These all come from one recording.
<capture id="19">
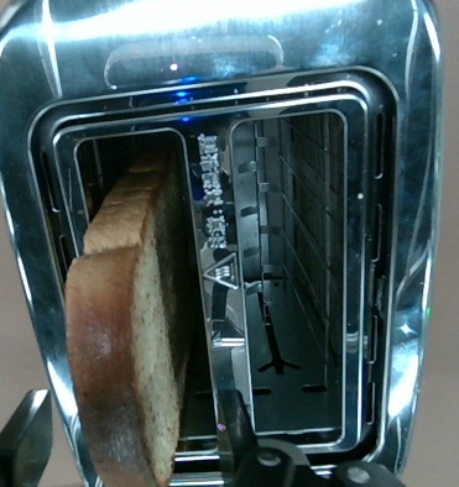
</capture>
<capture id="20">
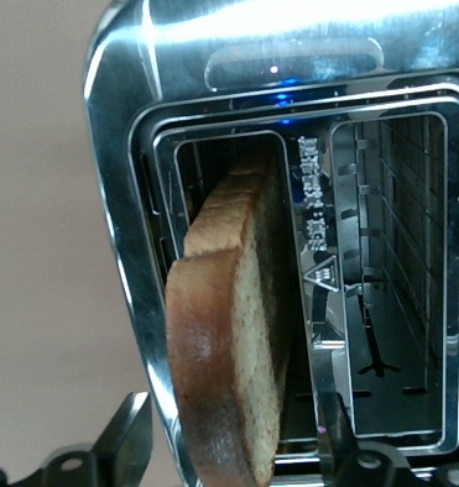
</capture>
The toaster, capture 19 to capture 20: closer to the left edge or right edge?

right edge

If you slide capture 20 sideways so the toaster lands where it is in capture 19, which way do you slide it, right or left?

left

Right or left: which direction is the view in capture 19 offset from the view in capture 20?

right

